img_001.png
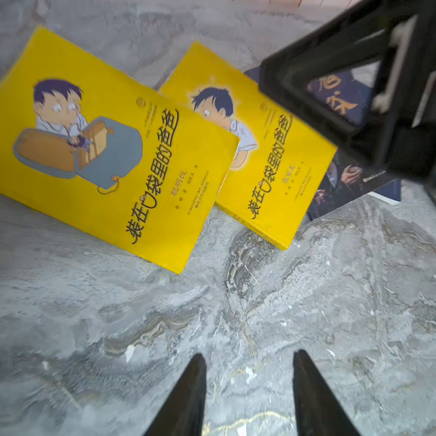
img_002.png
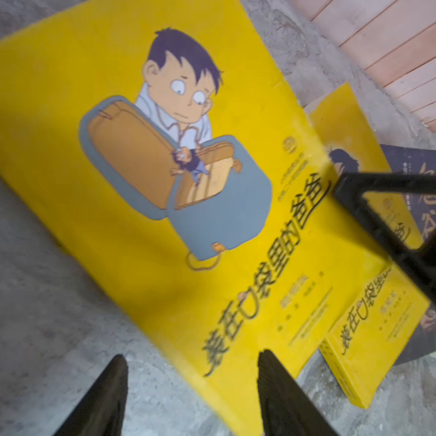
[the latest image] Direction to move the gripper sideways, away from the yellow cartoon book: right.
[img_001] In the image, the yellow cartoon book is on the left.
